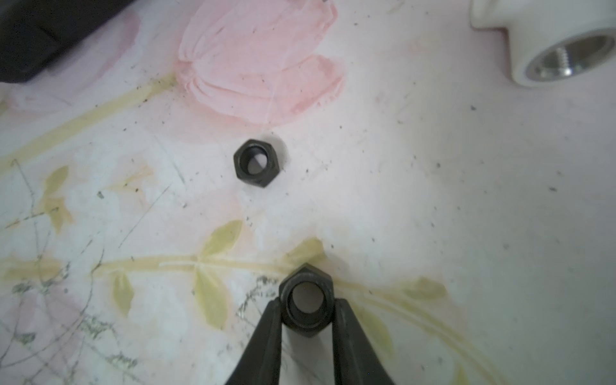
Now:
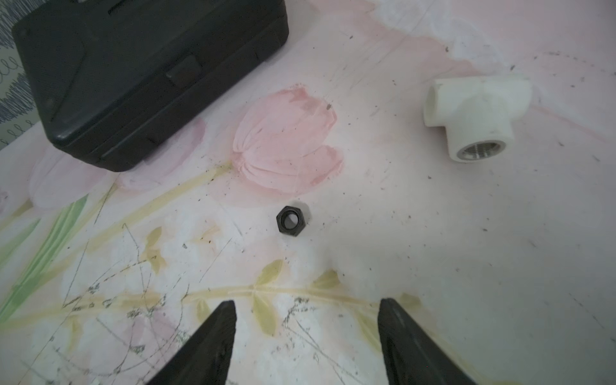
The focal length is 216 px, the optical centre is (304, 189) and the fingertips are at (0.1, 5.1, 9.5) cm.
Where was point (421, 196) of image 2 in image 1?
[458, 136]
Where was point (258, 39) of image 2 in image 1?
out of view
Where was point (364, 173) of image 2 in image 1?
[373, 98]
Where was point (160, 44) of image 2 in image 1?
out of view
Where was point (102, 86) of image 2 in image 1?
out of view
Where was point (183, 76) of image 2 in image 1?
out of view
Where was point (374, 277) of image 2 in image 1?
[379, 251]
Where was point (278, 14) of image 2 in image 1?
out of view
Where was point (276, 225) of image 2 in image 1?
[233, 168]
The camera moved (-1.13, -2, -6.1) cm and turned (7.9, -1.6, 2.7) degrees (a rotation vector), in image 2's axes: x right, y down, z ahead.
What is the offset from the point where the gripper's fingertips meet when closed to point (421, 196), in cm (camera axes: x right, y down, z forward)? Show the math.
Match in image 1: (458, 136)
Lens distortion: small
With the camera's turn undone = (458, 136) rotated by (-7.9, 1.6, -2.7) degrees = (461, 159)
Disparity in x = 461 - 421 = 40 px
Pixels from centre = 461 - 304 = 157 px
Depth = (focal length × move right - pixels from centre × move ahead) / disparity = (216 × (-1.13) - 157 × (-6.1)) / 40 = (-244.08 - (-957.7)) / 40 = 713.62 / 40 = 17.8 cm
Right of the camera = (x - centre x) × depth / focal length = (421 - 304) × 17.8 / 216 = 9.6 cm
Down from the camera = (y - centre y) × depth / focal length = (196 - 189) × 17.8 / 216 = 0.6 cm
From the fingertips = (right, down, depth) - fingertips = (9.6, 0.6, 17.8) - (0.1, 5.1, 9.5) = (9.5, -4.5, 8.3) cm
Is that point where the fingertips would close? no
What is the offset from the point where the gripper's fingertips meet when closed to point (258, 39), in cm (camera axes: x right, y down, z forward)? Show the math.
Match in image 1: out of view, so can't triangulate
Depth ≈ 22.2 cm
Right of the camera ≈ -4.8 cm
Down from the camera ≈ -14.4 cm
From the fingertips = (right, down, depth) - fingertips = (-4.8, -14.4, 22.2) - (0.1, 5.1, 9.5) = (-4.9, -19.5, 12.7) cm
Is that point where the fingertips would close? no
